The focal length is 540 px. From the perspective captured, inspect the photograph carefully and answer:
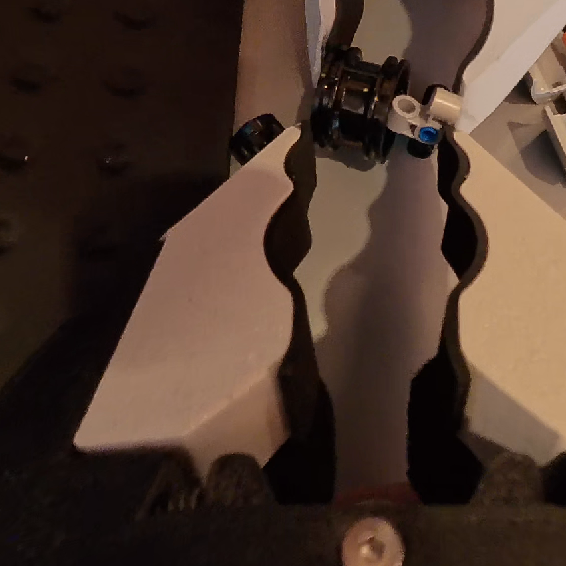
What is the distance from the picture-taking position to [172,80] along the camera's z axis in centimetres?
14.8

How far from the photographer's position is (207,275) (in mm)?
90

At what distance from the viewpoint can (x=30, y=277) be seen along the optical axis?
0.464 feet

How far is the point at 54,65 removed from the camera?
148mm

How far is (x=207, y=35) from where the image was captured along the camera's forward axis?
0.152m

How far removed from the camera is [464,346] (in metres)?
0.074

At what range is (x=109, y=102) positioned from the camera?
14.7 centimetres

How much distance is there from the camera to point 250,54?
0.169 metres
